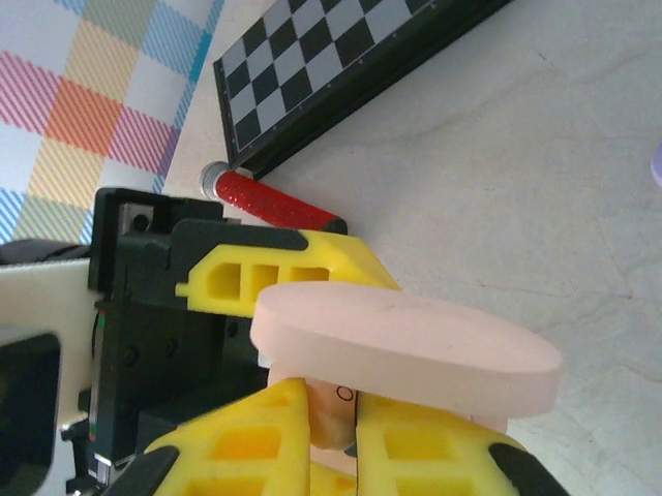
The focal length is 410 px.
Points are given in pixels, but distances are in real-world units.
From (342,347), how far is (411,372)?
0.037 feet

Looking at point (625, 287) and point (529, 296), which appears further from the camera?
point (529, 296)

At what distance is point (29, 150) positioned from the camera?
0.565 meters

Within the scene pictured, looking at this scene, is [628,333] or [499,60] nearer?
[628,333]

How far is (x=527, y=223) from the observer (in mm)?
317

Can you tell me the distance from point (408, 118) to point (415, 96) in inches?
0.88

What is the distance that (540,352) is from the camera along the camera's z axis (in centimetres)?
7.2

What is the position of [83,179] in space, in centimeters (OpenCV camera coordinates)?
(-37.7, -10.9, 62.5)

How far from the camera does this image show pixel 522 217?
319 millimetres

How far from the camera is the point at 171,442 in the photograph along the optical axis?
64 mm

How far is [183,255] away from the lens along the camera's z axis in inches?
4.50

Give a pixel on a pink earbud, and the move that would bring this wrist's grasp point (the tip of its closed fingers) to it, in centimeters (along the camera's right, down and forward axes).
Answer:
[329, 413], offset (-0.1, 0.1, -0.3)

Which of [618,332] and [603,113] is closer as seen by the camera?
[618,332]

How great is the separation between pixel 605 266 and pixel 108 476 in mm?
311

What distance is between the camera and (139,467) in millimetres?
58

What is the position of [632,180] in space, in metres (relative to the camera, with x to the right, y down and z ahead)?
(0.213, -0.048, 0.279)

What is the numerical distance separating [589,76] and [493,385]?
0.339 meters

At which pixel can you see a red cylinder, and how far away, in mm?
(279, 207), 437 mm

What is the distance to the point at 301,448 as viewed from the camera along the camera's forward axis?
0.063m
